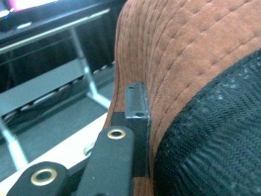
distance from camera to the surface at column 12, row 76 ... 5 ft
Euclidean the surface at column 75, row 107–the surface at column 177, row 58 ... 6 ft
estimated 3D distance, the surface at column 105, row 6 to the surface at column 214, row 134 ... 4 ft
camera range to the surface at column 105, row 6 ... 4 ft
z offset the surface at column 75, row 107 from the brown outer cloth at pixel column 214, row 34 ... 6 ft
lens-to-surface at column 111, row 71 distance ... 8 ft
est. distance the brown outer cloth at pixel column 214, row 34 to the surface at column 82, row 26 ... 7 ft
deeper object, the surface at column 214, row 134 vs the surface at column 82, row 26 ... the surface at column 82, row 26
